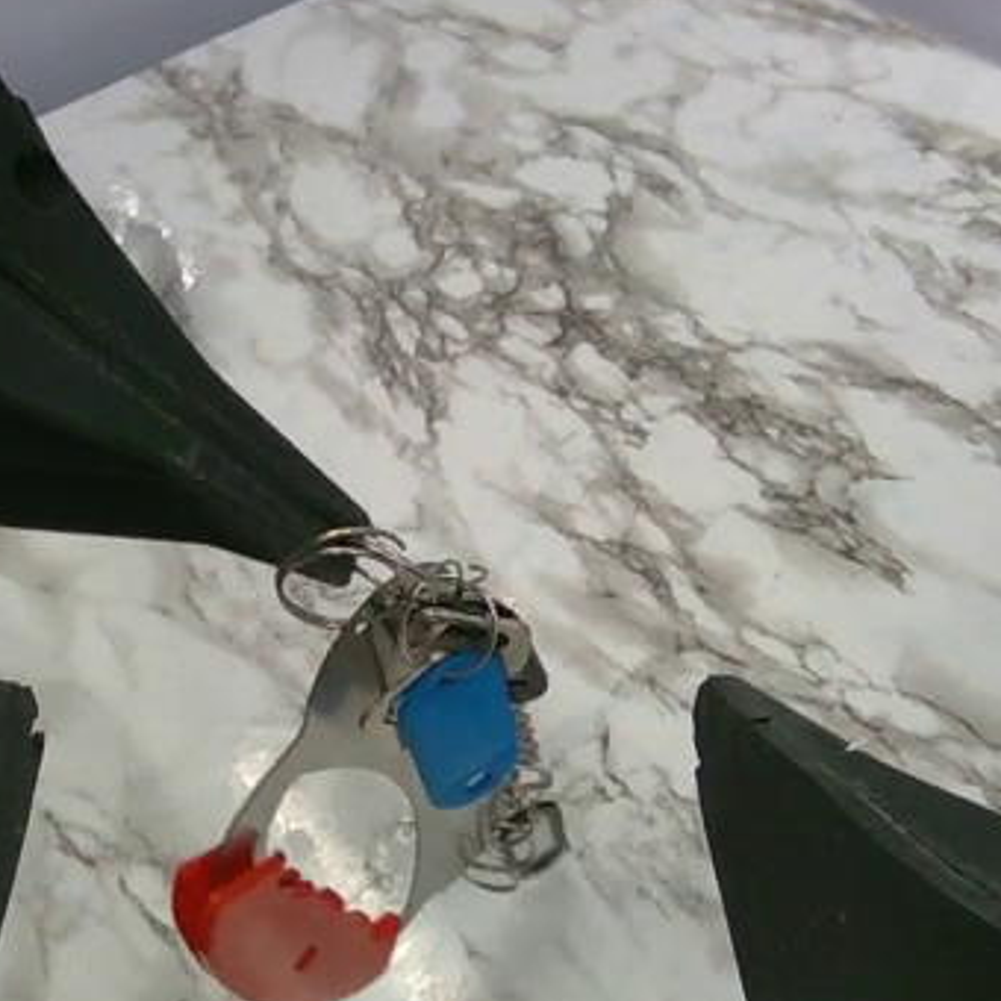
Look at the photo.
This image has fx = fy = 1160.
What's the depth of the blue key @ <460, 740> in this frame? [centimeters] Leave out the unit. 21.9
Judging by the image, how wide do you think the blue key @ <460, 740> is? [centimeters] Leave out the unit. 2.2
